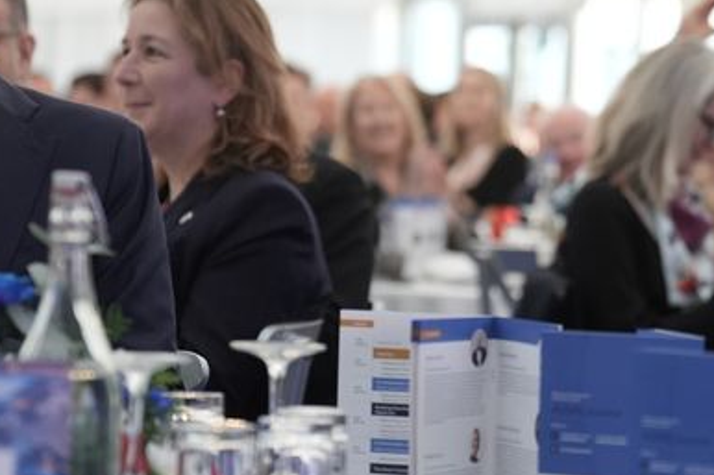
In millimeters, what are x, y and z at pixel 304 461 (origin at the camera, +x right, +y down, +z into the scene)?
(-44, 188, 1851)

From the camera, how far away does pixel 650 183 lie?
18.9 feet

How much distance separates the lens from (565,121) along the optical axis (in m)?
12.3

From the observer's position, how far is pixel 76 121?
9.64 feet

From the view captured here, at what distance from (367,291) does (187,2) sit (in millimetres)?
1213

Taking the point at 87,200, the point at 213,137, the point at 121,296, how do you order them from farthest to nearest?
the point at 213,137
the point at 121,296
the point at 87,200

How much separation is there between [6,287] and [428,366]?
1.83 ft

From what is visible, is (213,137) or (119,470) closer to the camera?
(119,470)

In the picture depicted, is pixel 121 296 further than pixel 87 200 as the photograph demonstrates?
Yes

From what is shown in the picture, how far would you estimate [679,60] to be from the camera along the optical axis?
5885mm

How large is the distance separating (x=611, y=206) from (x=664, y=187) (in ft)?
0.54

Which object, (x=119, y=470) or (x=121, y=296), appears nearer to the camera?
(x=119, y=470)

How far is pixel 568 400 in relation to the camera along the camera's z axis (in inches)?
79.7

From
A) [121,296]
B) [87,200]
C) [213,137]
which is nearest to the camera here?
[87,200]

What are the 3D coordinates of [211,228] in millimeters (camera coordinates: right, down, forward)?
(-259, -17, 3928)

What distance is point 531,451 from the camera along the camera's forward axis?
88.8 inches

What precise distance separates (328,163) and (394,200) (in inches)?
138

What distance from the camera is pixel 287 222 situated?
3.94 metres

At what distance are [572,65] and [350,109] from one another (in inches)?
547

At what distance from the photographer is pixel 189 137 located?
4.10m

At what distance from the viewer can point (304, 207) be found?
4004 mm

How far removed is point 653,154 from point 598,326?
1.57 ft

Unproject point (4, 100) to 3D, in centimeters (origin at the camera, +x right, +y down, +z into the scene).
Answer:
(-47, -18, 292)
